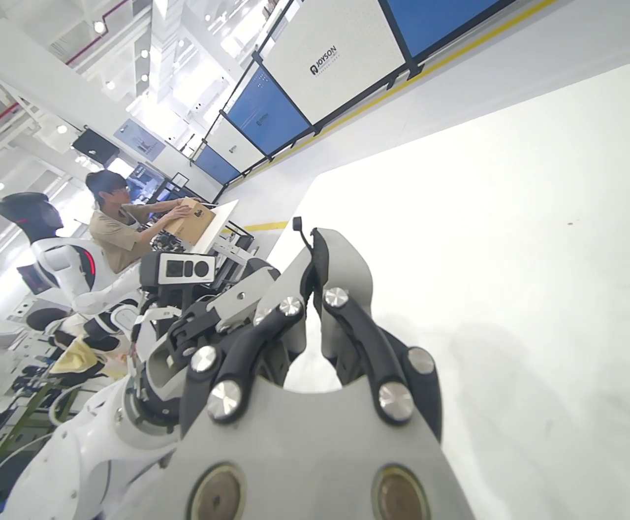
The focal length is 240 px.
Prompt: Tell me which of the point at (260, 239) and the point at (391, 127) is more distant from the lens.
Response: The point at (260, 239).

Prompt: ok so the point at (169, 122) and the point at (225, 211), which one is further away from the camera in this shot
Response: Probably the point at (169, 122).

Prompt: Estimate depth: the point at (382, 19). [centimetres]
Response: Approximately 177 cm.

Prompt: Estimate, in the real 3D scene, the distance from the point at (169, 122) to the point at (225, 211). [centimetres]
Response: Roughly 465 cm in a straight line.

